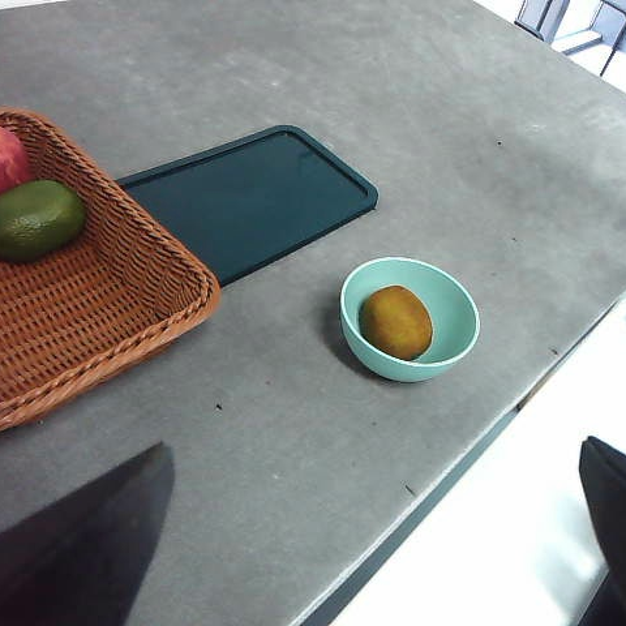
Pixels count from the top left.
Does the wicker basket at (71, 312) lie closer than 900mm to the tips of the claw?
yes
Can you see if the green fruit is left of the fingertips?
yes
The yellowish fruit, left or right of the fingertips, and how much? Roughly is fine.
right: 13mm
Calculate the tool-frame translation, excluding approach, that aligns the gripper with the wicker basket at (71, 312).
left: 243mm, then down: 92mm
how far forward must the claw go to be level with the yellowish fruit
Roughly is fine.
357mm
